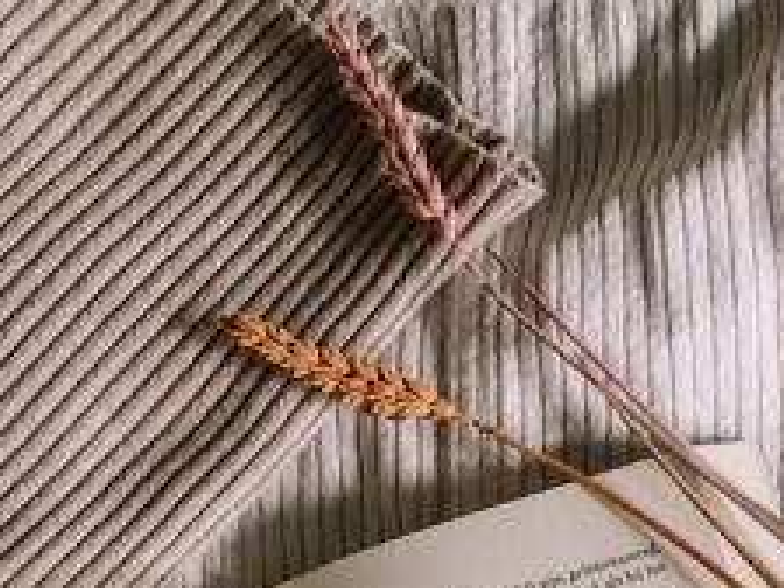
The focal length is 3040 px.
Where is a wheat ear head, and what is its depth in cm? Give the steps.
Location: (341, 372)
Edges: (222, 323), (456, 418)
Size in the image = sqrt((456 - 222)**2 + (418 - 323)**2) = 253 px
Actual size ~ 6.3 cm
Distance from the camera = focal length * actual size / size in the image = 3040 * 6.3 / 253 = 75.7 cm
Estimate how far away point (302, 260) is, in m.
0.786
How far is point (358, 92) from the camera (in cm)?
76.4
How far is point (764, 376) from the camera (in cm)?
79.4
